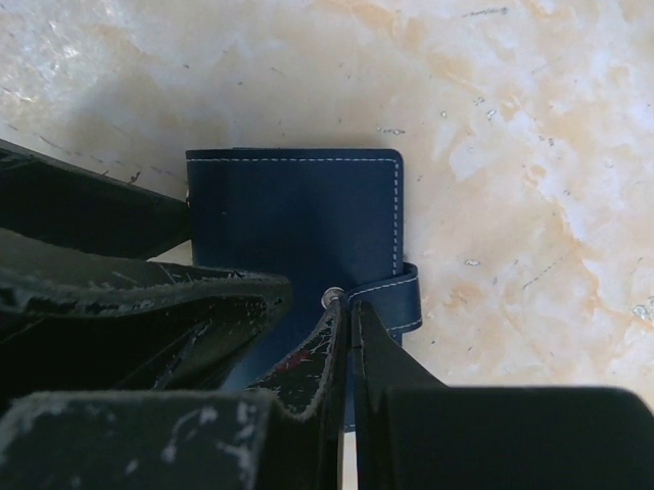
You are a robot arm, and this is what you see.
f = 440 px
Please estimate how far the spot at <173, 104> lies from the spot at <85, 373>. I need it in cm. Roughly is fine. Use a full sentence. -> The Euclidean distance from the spot at <173, 104> to the spot at <85, 373> measures 10cm.
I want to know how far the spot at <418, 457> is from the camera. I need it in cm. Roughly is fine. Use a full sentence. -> The depth at the spot at <418, 457> is 3cm.
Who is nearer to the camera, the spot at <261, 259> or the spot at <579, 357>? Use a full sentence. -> Of the spot at <261, 259> and the spot at <579, 357>, the shallower in depth is the spot at <261, 259>.
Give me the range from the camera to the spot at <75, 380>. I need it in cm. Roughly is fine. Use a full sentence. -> The distance from the camera to the spot at <75, 380> is 8cm.
